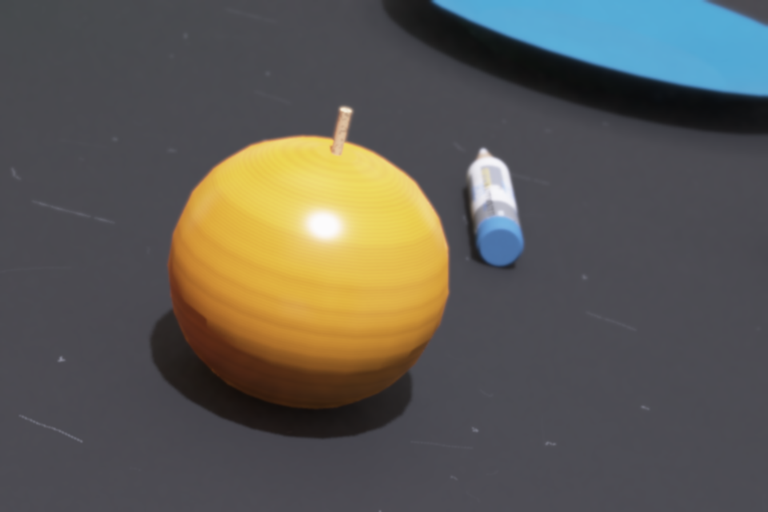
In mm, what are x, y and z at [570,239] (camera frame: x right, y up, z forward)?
(61, 5, 450)

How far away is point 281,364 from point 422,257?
0.124ft

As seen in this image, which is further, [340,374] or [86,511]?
[340,374]

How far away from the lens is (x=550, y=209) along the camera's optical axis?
1.548 feet

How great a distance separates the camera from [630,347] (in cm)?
38.4

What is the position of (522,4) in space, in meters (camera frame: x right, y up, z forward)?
(0.075, 0.136, 0.738)

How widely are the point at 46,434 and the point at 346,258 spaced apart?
0.072 metres

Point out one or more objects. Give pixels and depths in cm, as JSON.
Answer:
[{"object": "marker", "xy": [494, 212], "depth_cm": 41.8}]

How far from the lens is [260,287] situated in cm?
28.1

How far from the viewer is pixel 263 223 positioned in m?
0.283

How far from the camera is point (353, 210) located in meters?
0.286

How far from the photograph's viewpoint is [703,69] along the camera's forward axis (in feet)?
2.298

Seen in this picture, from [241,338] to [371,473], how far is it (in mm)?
41

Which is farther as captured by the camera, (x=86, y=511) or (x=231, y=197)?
(x=231, y=197)

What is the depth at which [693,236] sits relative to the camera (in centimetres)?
47.9

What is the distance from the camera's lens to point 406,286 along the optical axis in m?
0.289

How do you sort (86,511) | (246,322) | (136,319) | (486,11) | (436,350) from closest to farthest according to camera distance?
1. (86,511)
2. (246,322)
3. (136,319)
4. (436,350)
5. (486,11)

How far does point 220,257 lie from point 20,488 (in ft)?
0.201
